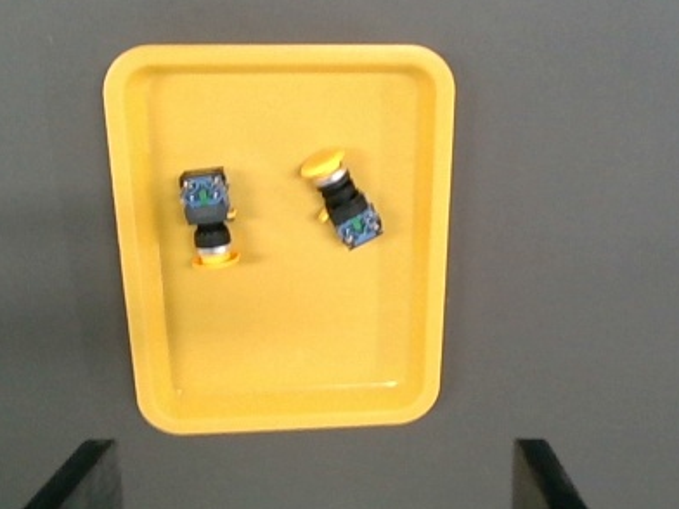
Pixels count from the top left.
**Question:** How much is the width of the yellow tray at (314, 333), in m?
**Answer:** 0.264 m

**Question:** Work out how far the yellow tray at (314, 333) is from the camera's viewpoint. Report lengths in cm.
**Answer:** It's roughly 60.2 cm from the lens.

